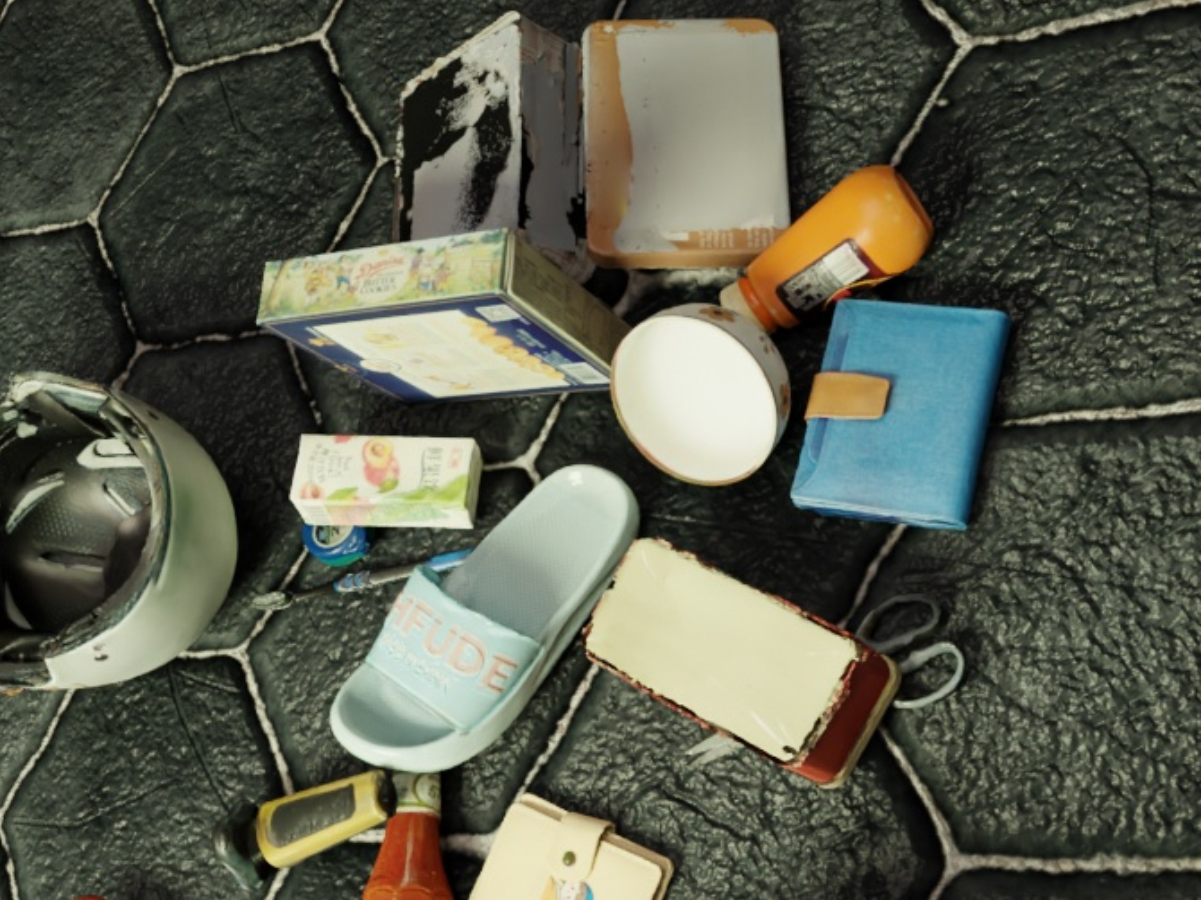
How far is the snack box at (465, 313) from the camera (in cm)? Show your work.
Edge pixels: (265, 329), (607, 306)
Actual size: about 22.0 cm
Size in the image = sqrt((607 - 265)^2 + (329 - 306)^2) = 343 px
Focal length: about 1640 px
Depth = focal length * actual size / size in the image = 1640 * 22.0 / 343 = 105.2 cm
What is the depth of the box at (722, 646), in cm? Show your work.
Edge pixels: (608, 588), (875, 730)
Actual size: about 17.5 cm
Size in the image = sqrt((875 - 608)^2 + (730 - 588)^2) = 302 px
Depth = focal length * actual size / size in the image = 1640 * 17.5 / 302 = 95.0 cm
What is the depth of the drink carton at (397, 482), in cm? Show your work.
Edge pixels: (293, 479), (479, 483)
Actual size: about 12.6 cm
Size in the image = sqrt((479 - 293)^2 + (483 - 479)^2) = 186 px
Depth = focal length * actual size / size in the image = 1640 * 12.6 / 186 = 111.1 cm
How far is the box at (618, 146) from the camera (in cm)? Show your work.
Edge pixels: (400, 151), (787, 151)
Actual size: about 25.7 cm
Size in the image = 787 - 400 = 387 px
Depth = focal length * actual size / size in the image = 1640 * 25.7 / 387 = 108.9 cm
